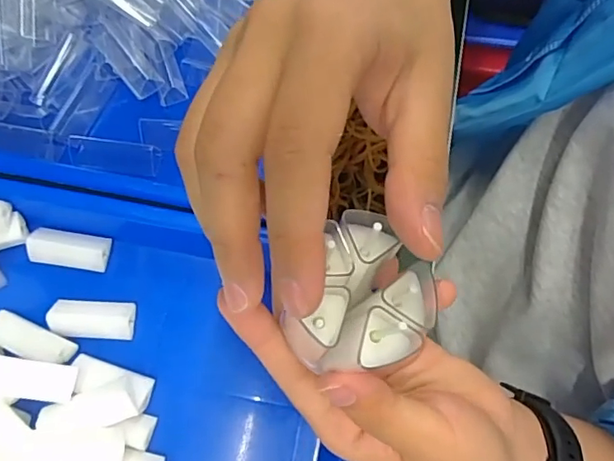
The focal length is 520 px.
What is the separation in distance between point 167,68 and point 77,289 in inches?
6.04

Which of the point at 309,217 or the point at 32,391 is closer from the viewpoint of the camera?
the point at 309,217

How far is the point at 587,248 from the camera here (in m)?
0.311

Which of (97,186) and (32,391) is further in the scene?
(97,186)

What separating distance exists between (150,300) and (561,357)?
27.0 cm

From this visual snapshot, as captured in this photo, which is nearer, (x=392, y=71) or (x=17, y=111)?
(x=392, y=71)

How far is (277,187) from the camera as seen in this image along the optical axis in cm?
13.7

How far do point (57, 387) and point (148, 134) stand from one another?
0.160 meters

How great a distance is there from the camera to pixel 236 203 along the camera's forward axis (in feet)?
0.475

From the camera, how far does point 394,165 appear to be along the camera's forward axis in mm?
156

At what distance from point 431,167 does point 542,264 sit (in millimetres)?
206

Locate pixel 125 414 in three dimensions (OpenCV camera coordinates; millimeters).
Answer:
(-94, 96, 271)

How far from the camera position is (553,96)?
289mm

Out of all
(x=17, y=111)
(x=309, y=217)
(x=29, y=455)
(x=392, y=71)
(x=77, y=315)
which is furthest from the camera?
(x=17, y=111)

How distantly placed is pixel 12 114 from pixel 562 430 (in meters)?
0.364

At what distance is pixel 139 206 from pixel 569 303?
0.273 metres

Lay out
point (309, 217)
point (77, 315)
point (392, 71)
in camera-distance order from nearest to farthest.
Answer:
1. point (309, 217)
2. point (392, 71)
3. point (77, 315)

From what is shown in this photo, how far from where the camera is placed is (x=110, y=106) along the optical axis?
0.351m

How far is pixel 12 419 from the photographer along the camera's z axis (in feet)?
0.855

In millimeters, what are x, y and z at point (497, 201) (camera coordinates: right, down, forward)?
(132, -20, 362)

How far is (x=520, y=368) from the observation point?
14.36 inches

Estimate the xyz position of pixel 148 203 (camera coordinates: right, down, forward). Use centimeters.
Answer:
(-9.3, -1.6, 30.7)

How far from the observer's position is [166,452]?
0.930 feet
